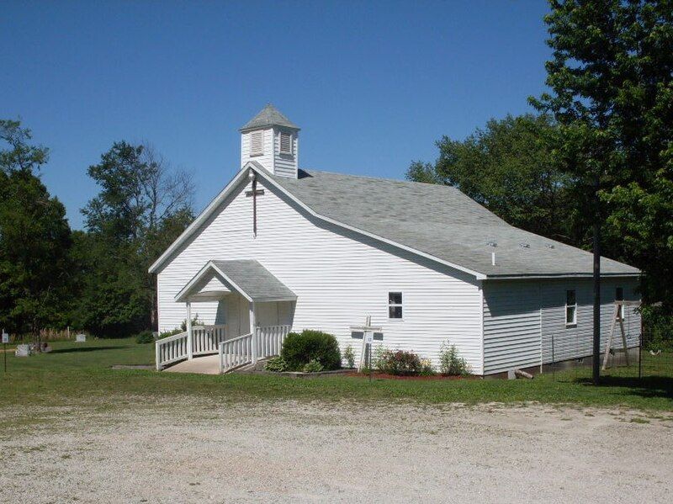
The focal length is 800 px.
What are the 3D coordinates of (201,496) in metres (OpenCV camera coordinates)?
(-1.57, 2.84, 9.28)

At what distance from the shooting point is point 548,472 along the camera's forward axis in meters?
10.3

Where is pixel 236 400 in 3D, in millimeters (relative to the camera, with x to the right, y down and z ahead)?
(-2242, 3349, 17906)

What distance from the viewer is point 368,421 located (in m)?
14.6

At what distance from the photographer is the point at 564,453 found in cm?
1152

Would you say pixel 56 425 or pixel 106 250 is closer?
pixel 56 425

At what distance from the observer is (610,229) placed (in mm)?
17141

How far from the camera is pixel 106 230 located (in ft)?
247

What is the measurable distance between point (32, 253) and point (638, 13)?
2799 centimetres

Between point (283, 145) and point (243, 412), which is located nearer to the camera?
point (243, 412)

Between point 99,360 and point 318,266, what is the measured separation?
10405 mm

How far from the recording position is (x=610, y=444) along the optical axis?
12.1 metres

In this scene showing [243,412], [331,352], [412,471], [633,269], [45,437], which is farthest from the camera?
[633,269]

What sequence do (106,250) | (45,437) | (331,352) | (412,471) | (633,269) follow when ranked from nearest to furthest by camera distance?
1. (412,471)
2. (45,437)
3. (331,352)
4. (633,269)
5. (106,250)

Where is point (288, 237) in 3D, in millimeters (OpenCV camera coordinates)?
(-1664, -492, 27391)

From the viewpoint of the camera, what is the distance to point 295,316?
26984 millimetres

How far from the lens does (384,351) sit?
79.4 ft

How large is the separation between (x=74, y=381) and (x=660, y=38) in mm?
17451

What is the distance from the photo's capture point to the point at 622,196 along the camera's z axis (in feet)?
51.4

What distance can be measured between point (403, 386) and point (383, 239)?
224 inches

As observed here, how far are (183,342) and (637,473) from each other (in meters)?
19.7

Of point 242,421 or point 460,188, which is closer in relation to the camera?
point 242,421

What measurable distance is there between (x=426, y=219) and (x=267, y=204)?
643cm
